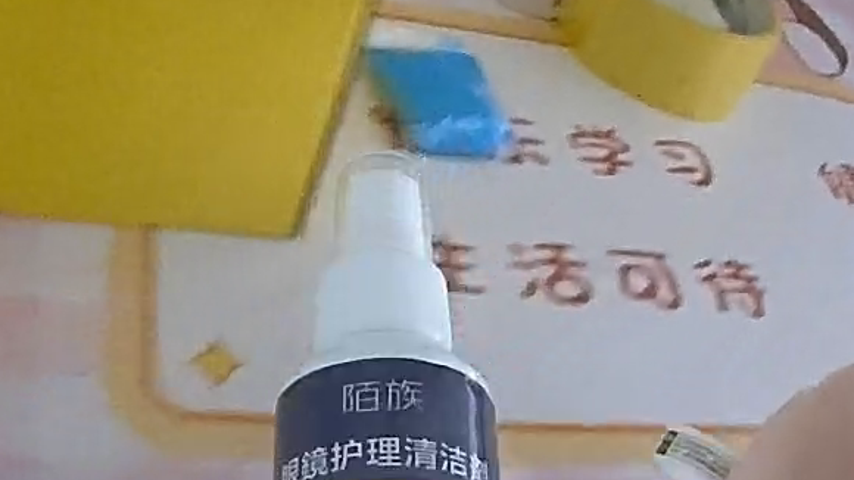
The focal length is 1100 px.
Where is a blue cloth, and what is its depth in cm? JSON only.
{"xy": [435, 99], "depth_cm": 38.0}
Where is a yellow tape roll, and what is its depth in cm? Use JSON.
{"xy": [667, 30], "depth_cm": 41.8}
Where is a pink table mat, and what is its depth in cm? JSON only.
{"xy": [689, 273], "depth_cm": 37.5}
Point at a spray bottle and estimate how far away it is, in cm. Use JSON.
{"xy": [387, 435], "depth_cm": 14.2}
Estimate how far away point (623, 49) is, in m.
0.432
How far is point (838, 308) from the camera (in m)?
0.388
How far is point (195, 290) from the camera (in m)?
0.306
